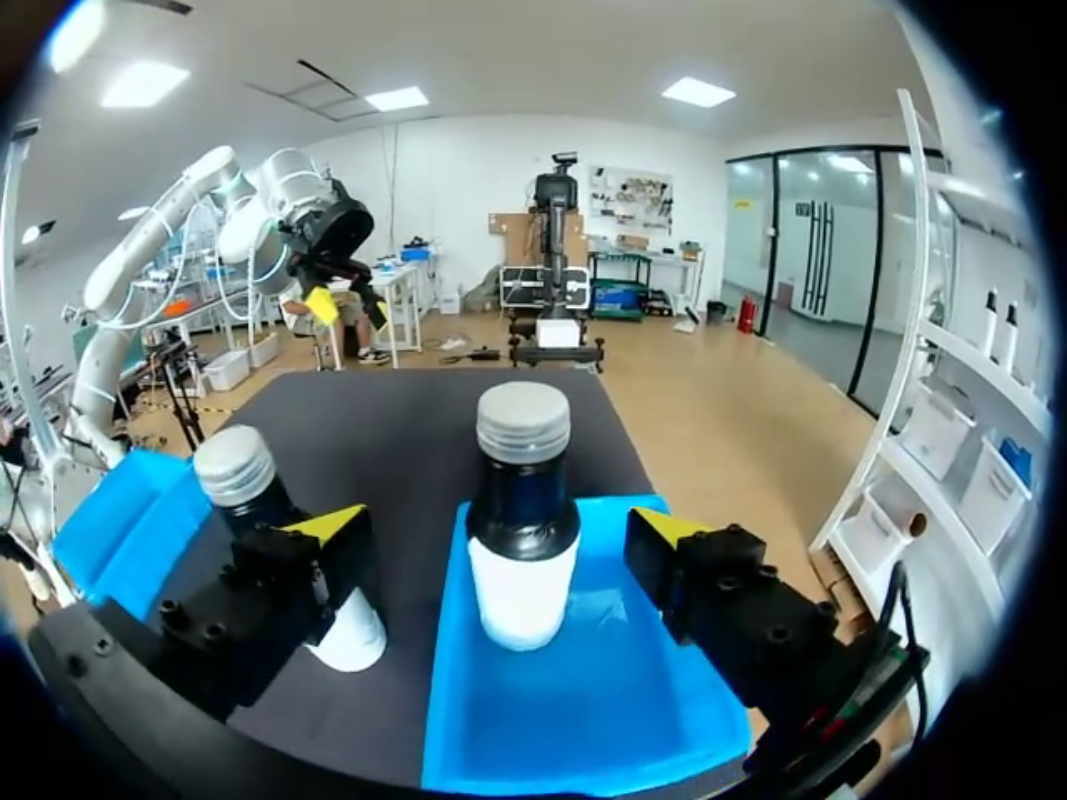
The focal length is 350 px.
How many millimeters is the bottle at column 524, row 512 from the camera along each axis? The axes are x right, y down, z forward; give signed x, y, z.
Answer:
[5, 56, 153]
